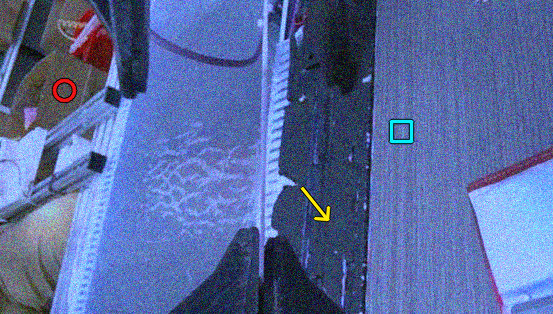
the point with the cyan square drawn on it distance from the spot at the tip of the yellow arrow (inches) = 3.6
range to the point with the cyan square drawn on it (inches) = 15.8
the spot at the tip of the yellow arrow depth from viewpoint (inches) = 16.6
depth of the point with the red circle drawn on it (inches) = 106.8
